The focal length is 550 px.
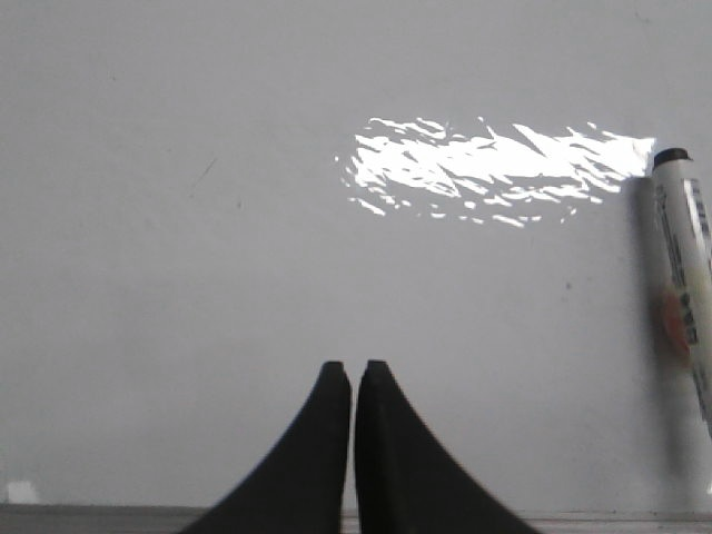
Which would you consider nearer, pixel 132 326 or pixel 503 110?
pixel 132 326

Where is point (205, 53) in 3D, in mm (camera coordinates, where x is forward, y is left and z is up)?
(244, 67, 85)

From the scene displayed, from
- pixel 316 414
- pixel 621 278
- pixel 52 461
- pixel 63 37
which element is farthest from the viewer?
pixel 63 37

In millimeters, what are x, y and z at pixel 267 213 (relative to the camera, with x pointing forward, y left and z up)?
(224, 36, 13)

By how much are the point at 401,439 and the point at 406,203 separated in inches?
6.05

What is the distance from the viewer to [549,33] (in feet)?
0.851

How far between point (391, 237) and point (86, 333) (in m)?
0.122

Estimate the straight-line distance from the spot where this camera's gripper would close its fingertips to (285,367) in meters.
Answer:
0.095

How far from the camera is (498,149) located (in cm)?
23.8

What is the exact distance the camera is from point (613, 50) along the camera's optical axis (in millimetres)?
258

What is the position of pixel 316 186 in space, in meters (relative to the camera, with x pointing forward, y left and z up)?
(0.228, 0.017, 0.024)

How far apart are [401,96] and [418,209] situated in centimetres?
5.4

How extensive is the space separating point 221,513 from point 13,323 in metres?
0.181

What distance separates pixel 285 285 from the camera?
215mm

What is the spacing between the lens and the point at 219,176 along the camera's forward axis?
227 millimetres

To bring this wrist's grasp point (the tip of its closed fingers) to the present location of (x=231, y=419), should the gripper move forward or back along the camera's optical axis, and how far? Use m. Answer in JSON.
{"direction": "forward", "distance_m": 0.085}

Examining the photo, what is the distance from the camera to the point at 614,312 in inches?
8.61

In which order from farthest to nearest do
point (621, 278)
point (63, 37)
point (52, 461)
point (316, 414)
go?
point (63, 37) → point (621, 278) → point (52, 461) → point (316, 414)

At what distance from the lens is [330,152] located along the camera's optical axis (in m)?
0.233

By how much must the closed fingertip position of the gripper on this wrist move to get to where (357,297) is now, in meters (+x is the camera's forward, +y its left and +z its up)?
(0.099, -0.001, 0.012)

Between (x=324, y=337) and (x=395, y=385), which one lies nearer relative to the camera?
(x=395, y=385)

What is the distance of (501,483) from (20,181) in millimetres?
218

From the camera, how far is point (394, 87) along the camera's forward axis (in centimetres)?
24.5

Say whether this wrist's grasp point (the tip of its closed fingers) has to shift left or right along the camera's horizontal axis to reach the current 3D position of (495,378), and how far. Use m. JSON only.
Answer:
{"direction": "right", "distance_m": 0.053}

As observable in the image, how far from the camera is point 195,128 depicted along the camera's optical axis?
0.763 feet

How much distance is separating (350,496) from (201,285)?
12.6cm

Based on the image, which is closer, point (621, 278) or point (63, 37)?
point (621, 278)
